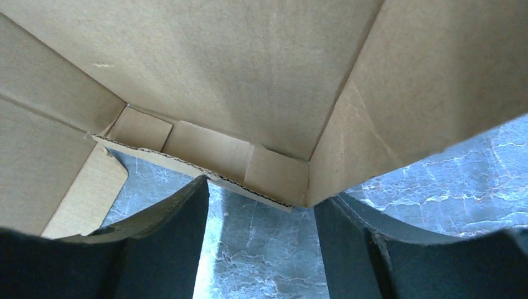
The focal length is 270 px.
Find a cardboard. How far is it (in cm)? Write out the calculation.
Location: (94, 189)
Edge pixels: (69, 189), (107, 212)
Apparent size = √((107 - 69)² + (212 - 189)²) = 44 px
Actual size ≈ 2.6 cm
Depth = focal length × actual size / apparent size = 270 × 2.6 / 44 = 16.0 cm
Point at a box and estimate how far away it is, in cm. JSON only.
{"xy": [286, 98], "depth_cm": 9.4}
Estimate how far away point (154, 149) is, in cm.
16.9
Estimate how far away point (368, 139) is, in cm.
6.7
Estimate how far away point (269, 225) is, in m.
0.161
